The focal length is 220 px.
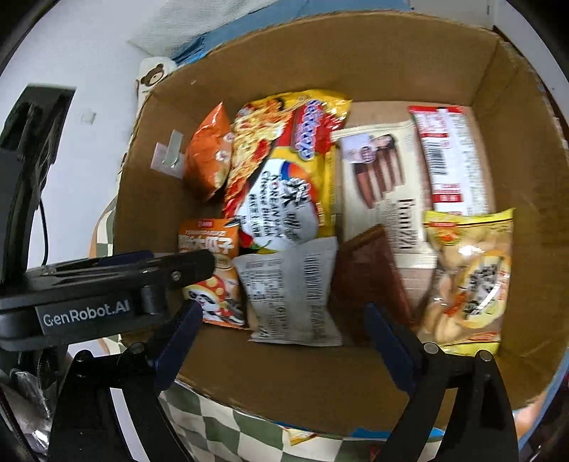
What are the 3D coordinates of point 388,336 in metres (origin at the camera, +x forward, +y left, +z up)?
(0.081, -0.046, -0.040)

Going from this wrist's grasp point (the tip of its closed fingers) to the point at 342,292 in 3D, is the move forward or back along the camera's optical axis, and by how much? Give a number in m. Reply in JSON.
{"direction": "forward", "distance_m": 0.026}

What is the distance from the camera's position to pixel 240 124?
18.2 centimetres

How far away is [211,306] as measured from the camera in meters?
0.20

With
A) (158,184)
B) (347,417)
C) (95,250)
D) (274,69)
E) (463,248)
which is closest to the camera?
(347,417)

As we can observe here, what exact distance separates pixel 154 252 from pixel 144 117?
134 mm

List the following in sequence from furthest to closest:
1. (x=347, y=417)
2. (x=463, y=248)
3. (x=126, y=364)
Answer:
(x=463, y=248)
(x=347, y=417)
(x=126, y=364)

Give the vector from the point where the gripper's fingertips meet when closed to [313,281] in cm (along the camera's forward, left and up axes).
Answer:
(2.0, -2.0, 0.9)

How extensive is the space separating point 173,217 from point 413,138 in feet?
0.75

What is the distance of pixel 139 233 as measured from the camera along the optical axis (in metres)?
0.17

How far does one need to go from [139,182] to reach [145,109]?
74 mm

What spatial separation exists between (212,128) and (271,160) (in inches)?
2.60

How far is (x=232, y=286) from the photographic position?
0.617ft

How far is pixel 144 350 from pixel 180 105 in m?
0.23

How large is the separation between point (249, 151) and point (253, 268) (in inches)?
3.72

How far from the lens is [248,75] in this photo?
148 millimetres

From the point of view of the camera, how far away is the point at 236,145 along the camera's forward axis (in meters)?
0.18

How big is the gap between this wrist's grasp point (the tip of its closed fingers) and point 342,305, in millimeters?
53

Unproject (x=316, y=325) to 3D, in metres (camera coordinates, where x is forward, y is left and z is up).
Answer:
(0.159, -0.026, -0.064)

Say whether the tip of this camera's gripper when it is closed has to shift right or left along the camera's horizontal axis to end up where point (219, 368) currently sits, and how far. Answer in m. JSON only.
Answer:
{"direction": "left", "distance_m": 0.046}

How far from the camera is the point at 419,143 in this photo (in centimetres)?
14.5

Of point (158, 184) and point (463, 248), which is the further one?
point (158, 184)

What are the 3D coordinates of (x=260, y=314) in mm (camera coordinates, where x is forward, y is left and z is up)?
(166, 17, -57)

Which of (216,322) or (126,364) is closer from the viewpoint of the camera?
(126,364)

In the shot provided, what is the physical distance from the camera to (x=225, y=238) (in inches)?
7.02

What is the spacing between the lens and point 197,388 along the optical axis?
0.343 feet

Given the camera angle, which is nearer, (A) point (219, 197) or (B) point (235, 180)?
(B) point (235, 180)
